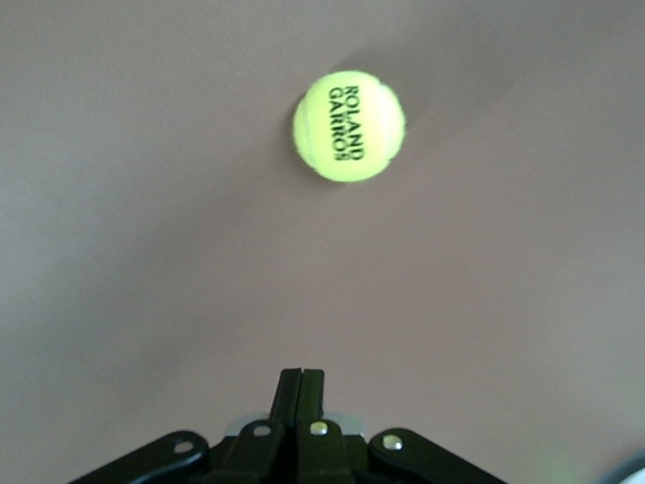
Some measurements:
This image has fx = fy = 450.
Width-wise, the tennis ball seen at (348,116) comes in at 6.4cm.
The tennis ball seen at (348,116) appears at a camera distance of 25.2cm.
